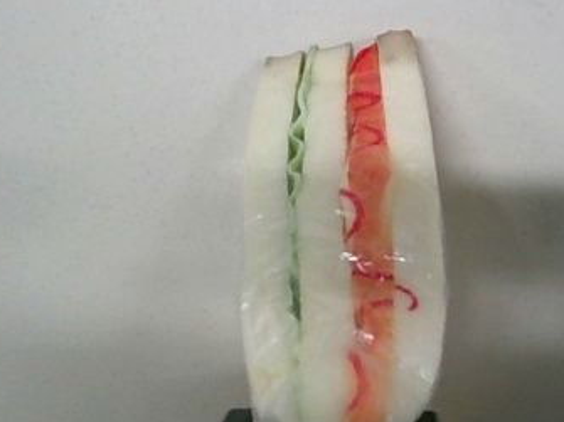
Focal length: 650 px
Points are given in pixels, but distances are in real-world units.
**Compute the norm of the vector from the spot at (223, 155) to the spot at (91, 222).**
roughly 5.2 cm

**Identify the one closer to the camera: the spot at (293, 123) or the spot at (132, 130).**
The spot at (293, 123) is closest.

**Camera-to-spot at (56, 300) range?**
Estimated at 24.2 cm.

